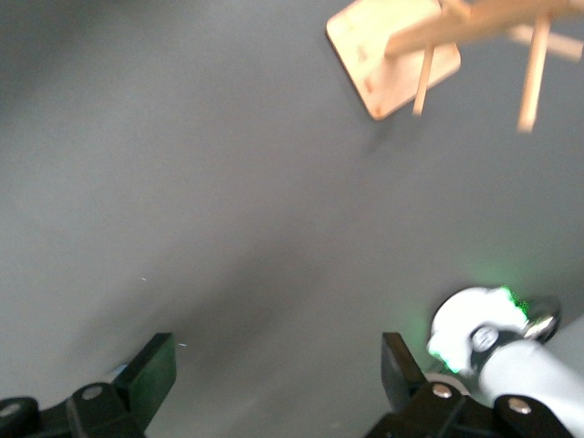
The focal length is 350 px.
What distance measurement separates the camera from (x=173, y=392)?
0.699 metres

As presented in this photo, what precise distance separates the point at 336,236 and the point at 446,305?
25.9 centimetres

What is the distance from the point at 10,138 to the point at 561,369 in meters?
0.863

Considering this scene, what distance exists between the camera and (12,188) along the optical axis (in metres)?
0.534

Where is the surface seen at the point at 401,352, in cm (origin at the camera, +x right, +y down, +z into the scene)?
(3.9, 4.8, 12.9)

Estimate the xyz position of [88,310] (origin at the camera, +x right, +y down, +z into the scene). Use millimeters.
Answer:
(-364, 159, 616)

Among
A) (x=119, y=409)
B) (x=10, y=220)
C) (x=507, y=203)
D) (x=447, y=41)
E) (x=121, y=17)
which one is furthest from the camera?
(x=507, y=203)

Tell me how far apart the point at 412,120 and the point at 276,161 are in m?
0.232

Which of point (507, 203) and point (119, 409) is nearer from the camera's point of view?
point (119, 409)

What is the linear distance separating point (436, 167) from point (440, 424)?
1.874ft

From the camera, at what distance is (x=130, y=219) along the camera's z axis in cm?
57.2

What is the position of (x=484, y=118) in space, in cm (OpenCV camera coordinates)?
(31.5, -17.1, 58.4)

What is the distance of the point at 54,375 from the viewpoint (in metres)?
0.652

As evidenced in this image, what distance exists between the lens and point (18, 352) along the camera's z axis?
62.9cm

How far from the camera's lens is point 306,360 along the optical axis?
27.95 inches

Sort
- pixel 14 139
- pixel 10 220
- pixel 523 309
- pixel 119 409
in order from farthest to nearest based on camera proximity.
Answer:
pixel 523 309
pixel 10 220
pixel 14 139
pixel 119 409

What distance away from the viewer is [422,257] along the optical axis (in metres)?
0.661

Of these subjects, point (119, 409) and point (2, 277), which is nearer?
point (119, 409)

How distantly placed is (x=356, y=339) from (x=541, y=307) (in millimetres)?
370

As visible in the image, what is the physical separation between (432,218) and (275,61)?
37.9 centimetres

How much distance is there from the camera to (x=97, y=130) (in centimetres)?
52.0

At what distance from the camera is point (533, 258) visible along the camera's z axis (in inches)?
27.21

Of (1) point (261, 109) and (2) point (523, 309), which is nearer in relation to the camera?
(1) point (261, 109)
